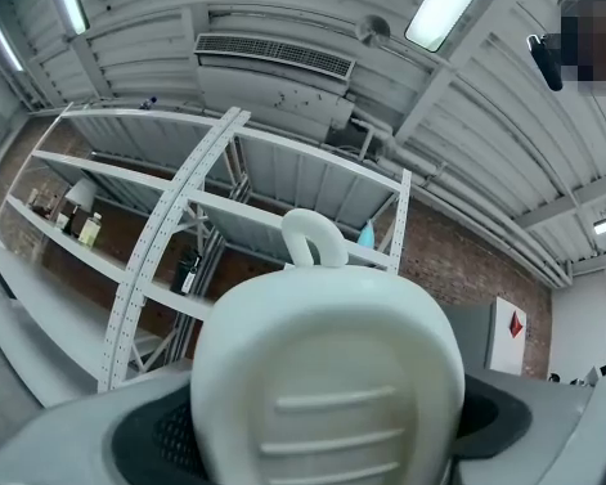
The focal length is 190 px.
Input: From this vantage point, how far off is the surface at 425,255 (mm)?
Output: 1517 mm
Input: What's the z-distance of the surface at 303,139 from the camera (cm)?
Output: 158.0 cm
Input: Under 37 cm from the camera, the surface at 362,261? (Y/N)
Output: N
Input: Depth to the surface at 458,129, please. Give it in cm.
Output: 122.3 cm
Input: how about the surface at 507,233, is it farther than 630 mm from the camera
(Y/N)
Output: Y
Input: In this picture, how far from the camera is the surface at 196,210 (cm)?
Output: 102.4 cm
